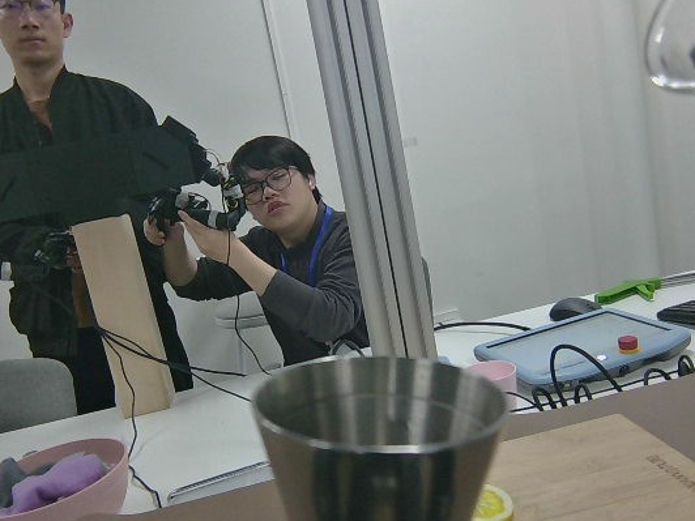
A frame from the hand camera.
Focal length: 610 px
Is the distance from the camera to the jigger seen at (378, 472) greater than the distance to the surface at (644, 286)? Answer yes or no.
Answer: No.
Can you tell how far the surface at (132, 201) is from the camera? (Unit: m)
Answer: 1.343 meters.
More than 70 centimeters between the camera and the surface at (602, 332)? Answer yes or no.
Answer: Yes.
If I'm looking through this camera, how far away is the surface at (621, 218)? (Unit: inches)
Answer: 99.8 inches.
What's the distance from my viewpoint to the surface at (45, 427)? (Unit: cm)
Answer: 121.8 centimeters.
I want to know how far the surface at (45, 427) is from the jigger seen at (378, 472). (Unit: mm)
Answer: 1326 millimeters.
